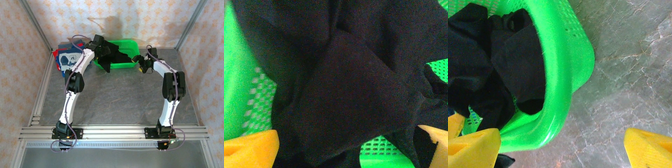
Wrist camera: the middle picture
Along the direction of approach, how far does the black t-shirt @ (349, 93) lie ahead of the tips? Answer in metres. 0.008 m.
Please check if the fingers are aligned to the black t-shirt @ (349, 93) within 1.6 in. Yes.
